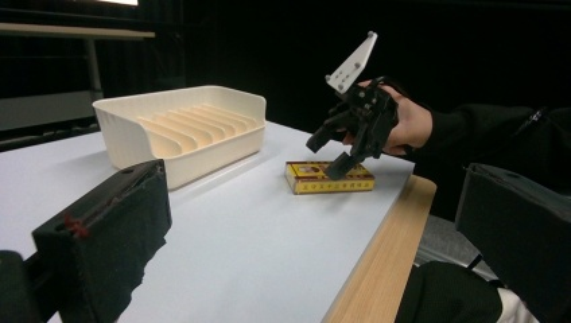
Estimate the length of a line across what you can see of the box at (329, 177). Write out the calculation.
Real size ≈ 12.7 cm
Opposite edges: (287, 177), (373, 177)
Apparent size = 373 − 287 = 86 px
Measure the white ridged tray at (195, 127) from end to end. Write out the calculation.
Real size ≈ 23.1 cm
Opposite edges: (107, 148), (264, 127)
Apparent size = √((264 − 107)² + (148 − 127)²) = 158 px
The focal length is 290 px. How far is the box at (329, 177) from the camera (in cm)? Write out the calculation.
Depth = focal length × real size ÷ apparent size = 290 × 12.7 ÷ 86 = 42.8 cm
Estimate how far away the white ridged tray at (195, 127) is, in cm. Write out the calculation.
Depth = focal length × real size ÷ apparent size = 290 × 23.1 ÷ 158 = 42.4 cm
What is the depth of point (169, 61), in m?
2.04
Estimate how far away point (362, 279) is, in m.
0.30
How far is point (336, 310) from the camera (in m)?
0.26
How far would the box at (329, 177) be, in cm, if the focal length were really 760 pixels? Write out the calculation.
Depth = focal length × real size ÷ apparent size = 760 × 12.7 ÷ 86 = 112.2 cm
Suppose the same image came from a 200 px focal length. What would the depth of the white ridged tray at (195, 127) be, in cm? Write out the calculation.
Depth = focal length × real size ÷ apparent size = 200 × 23.1 ÷ 158 = 29.2 cm
